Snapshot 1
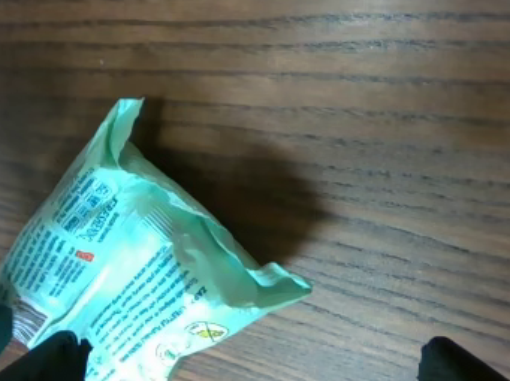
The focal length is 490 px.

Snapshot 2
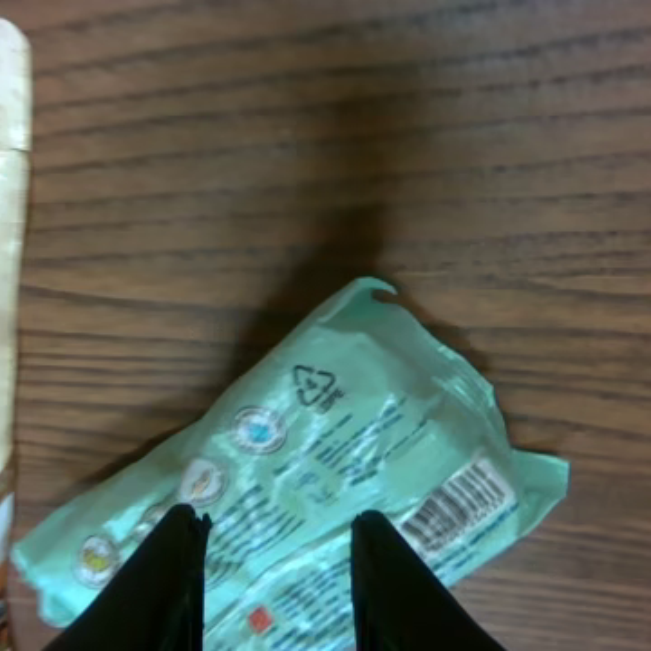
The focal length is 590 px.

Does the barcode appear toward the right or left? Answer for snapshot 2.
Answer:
Right.
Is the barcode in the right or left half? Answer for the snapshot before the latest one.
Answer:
Left.
